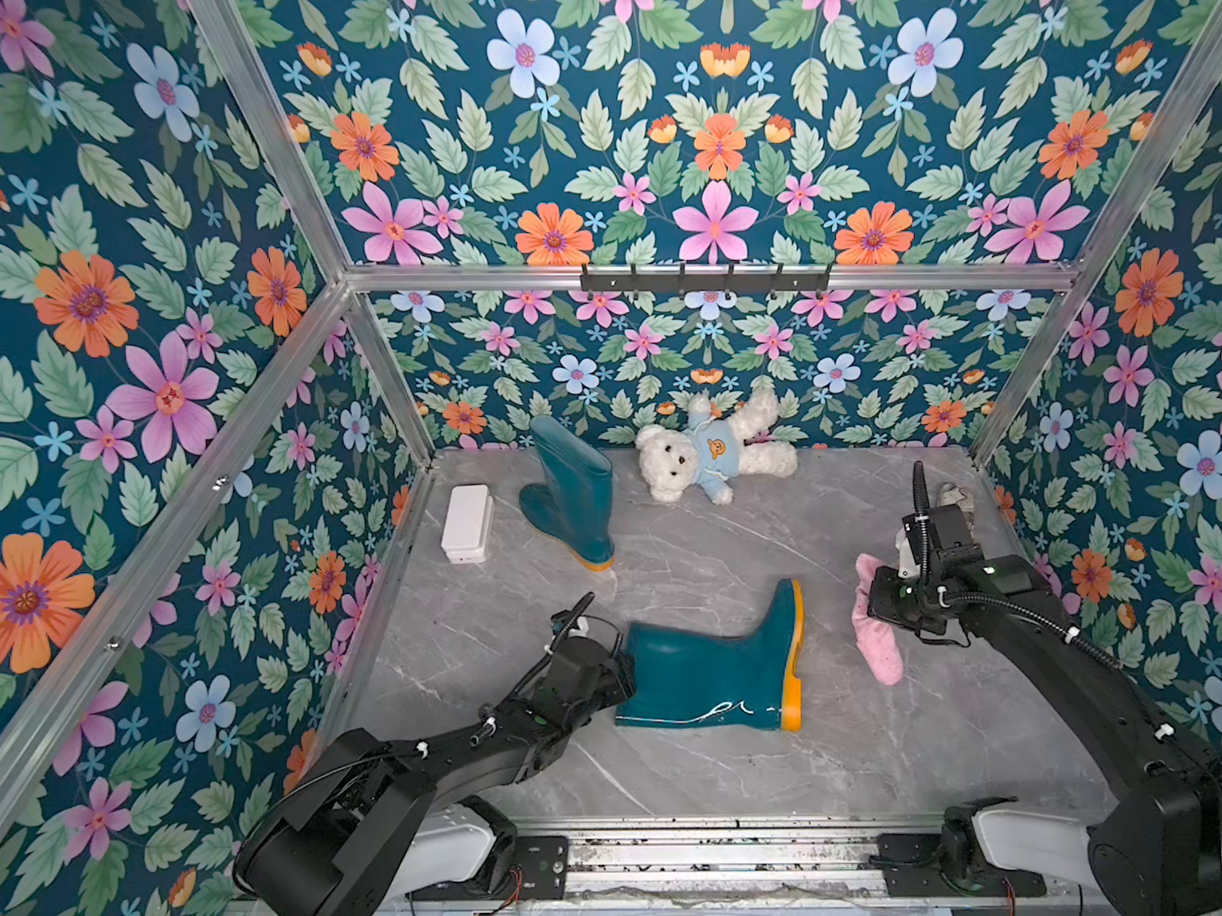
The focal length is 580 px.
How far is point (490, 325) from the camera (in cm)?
103.2
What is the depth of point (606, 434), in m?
1.234
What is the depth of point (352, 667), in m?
0.982
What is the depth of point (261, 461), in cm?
81.3
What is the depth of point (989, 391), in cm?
114.9
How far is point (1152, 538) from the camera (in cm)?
84.3
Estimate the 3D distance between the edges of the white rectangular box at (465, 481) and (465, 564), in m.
0.161
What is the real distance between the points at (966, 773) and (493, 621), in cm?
76.2
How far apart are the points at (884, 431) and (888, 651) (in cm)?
58.0
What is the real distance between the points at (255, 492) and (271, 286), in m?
0.290
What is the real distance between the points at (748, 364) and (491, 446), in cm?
56.6
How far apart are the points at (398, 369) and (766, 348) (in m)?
0.695
